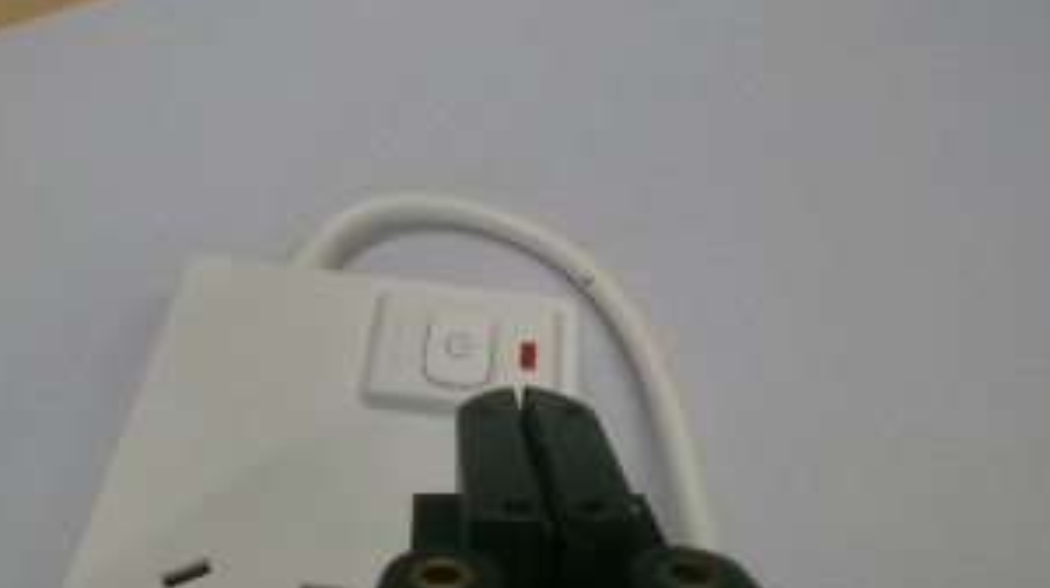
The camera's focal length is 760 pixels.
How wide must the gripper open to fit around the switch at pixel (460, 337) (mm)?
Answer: 13 mm
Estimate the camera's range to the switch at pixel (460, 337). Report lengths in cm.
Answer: 15.3 cm
